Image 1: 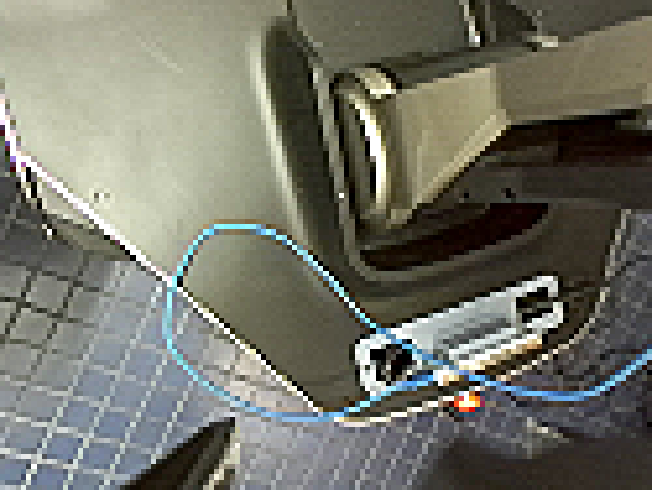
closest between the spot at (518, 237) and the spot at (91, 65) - The spot at (91, 65).
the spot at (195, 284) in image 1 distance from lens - 35.9cm.
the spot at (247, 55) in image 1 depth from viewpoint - 36.7cm.
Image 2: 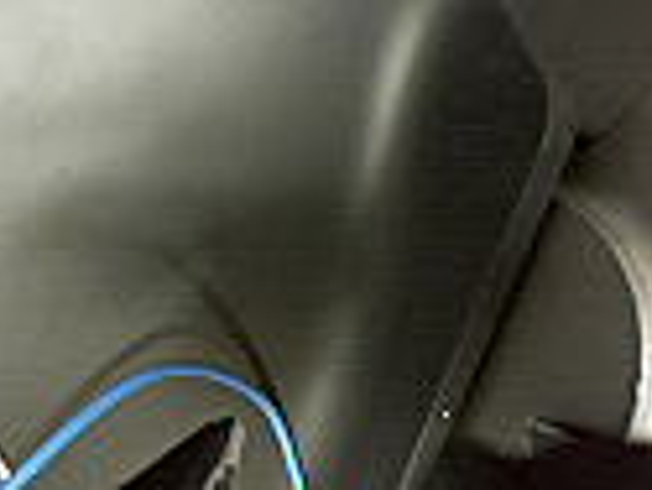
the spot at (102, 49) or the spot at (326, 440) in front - The spot at (102, 49).
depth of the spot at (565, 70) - 13.9cm.
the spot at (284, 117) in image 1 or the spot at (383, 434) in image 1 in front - The spot at (284, 117) in image 1.
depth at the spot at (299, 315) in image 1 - 39.0cm.
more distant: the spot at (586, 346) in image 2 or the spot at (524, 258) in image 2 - The spot at (524, 258) in image 2.
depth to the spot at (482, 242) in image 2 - 14.1cm.
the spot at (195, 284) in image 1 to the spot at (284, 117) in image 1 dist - 14.8cm.
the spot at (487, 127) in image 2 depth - 14.2cm.
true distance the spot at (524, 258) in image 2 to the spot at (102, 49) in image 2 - 13.8cm.
